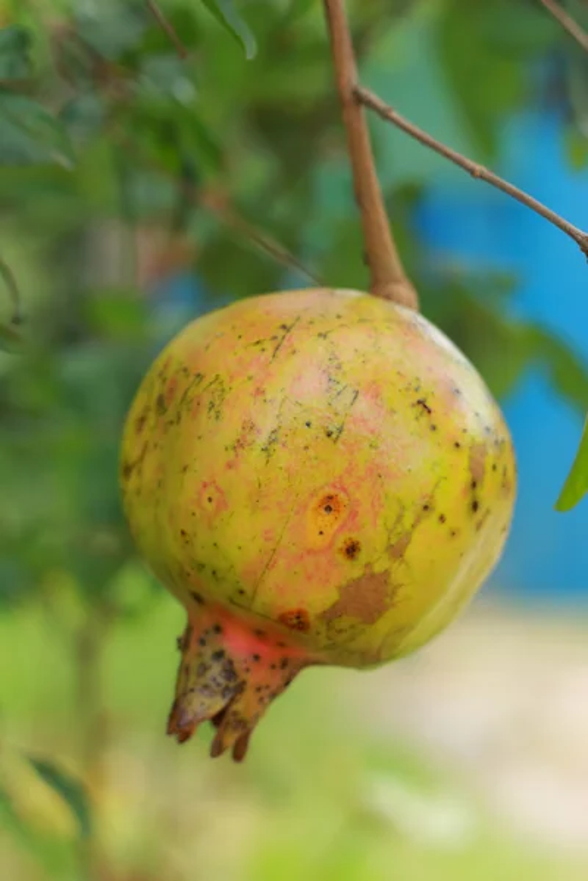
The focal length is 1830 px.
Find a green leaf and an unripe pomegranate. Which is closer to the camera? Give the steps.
Green leaf: pixel (66, 792), depth: about 54.0 cm
Unripe pomegranate: pixel (310, 495), depth: about 40.9 cm
Comparison: 40.9 < 54.0
Closer to the camera: unripe pomegranate
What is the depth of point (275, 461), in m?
0.409
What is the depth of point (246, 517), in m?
0.412
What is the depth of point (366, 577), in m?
0.414
